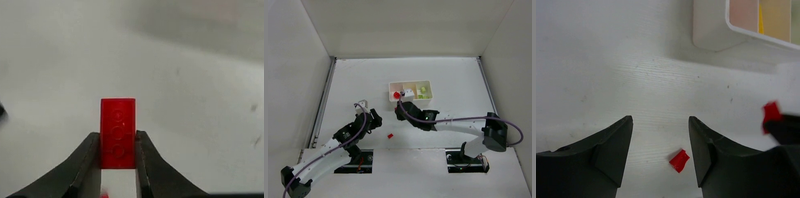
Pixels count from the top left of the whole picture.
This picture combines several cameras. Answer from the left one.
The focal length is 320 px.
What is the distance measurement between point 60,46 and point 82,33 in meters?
0.026

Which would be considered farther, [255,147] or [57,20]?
[57,20]

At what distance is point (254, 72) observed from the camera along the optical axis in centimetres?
26.1

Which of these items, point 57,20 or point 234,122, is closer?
point 234,122

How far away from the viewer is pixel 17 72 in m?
0.327

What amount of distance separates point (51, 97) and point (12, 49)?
0.235ft

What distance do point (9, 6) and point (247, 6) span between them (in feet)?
0.800

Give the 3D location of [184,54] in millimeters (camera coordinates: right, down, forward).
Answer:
(46, -39, 279)

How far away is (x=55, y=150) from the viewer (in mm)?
306

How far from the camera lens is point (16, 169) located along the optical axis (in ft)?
1.040

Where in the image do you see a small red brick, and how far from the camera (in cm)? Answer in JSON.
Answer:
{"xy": [116, 113], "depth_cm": 14.7}

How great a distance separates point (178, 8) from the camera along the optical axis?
11.18 inches

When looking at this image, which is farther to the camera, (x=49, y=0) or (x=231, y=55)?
(x=49, y=0)

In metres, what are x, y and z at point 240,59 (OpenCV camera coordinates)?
(0.091, -0.033, 0.265)

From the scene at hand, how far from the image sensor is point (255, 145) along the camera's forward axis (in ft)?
0.837

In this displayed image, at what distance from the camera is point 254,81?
0.260 metres

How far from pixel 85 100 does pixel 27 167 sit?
0.298 ft

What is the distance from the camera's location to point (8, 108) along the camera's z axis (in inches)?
12.85
